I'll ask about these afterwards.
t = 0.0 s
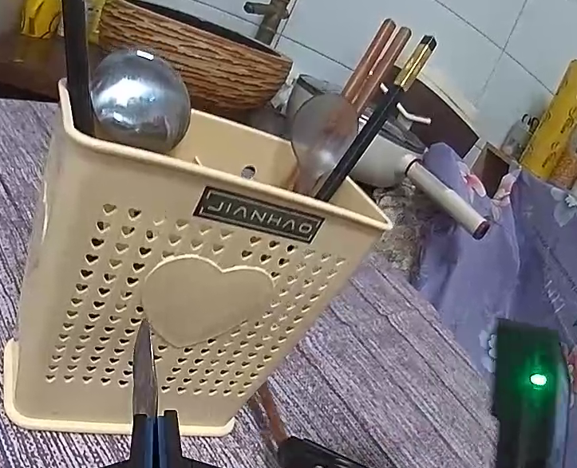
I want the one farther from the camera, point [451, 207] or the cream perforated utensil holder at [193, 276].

point [451, 207]

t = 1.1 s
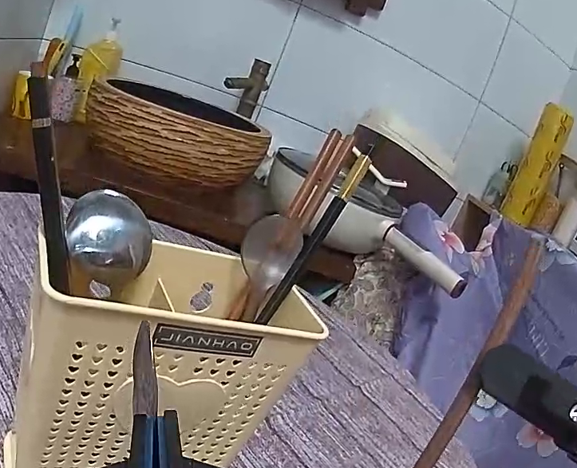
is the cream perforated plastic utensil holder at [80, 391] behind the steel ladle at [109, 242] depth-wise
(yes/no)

no

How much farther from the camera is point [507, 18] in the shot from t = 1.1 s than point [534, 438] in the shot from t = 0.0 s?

1146 mm

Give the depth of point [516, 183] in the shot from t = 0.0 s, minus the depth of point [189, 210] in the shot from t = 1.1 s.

398 mm

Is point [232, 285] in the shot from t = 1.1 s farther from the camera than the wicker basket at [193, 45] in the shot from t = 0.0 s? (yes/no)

no

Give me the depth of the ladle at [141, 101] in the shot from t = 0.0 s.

around 194 mm

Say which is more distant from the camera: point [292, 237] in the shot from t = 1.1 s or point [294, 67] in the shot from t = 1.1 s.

point [294, 67] in the shot from t = 1.1 s

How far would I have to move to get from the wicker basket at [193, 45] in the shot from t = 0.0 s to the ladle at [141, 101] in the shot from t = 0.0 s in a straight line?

around 627 mm

